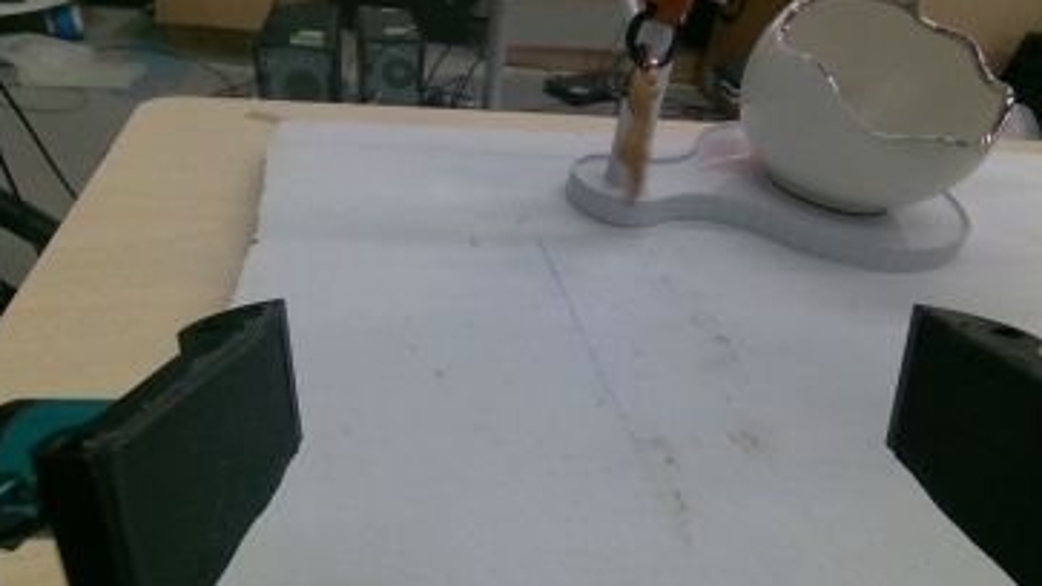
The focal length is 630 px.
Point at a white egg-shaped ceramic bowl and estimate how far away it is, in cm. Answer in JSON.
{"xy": [874, 99], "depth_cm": 39.1}
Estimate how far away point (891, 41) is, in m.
0.368
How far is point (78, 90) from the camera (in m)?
1.823
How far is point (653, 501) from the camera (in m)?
0.196
